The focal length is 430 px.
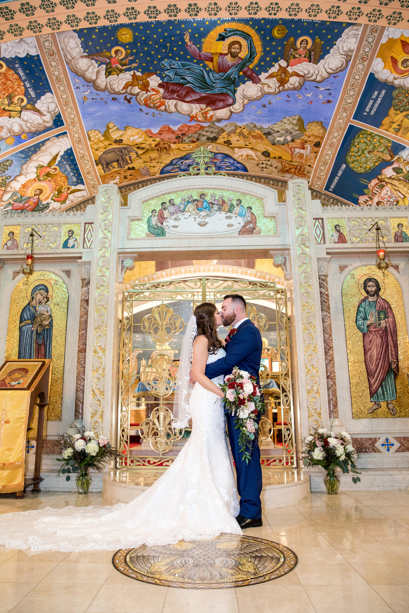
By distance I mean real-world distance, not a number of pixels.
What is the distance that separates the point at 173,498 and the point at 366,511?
253 cm

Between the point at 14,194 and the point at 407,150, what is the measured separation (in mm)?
10453

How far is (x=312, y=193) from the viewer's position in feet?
45.1

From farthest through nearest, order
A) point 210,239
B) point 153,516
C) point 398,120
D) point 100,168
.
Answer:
point 100,168 > point 398,120 > point 210,239 > point 153,516

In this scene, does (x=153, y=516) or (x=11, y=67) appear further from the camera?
(x=11, y=67)

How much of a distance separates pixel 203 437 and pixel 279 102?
920 cm

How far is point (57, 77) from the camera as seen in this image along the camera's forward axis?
9938 millimetres

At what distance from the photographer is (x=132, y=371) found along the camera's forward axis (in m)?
7.92

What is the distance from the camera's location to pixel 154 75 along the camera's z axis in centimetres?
1016

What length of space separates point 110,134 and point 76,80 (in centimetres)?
174

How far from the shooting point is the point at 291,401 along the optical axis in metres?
7.72

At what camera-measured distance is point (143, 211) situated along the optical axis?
8.35 meters

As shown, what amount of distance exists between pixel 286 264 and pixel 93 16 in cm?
617

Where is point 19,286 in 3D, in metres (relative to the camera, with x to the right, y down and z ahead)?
(-3.68, -0.41, 8.66)

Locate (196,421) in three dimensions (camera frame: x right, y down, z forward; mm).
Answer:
(-88, 1217, 4586)

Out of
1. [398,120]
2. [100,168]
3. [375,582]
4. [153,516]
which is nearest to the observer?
[375,582]

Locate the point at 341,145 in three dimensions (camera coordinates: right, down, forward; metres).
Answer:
(3.67, -4.30, 11.63)

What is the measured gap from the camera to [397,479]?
6.96m

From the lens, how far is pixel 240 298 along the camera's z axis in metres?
4.86

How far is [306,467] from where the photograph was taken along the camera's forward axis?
7062 millimetres

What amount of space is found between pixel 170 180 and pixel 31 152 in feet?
16.7

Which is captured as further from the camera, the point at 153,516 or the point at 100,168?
the point at 100,168
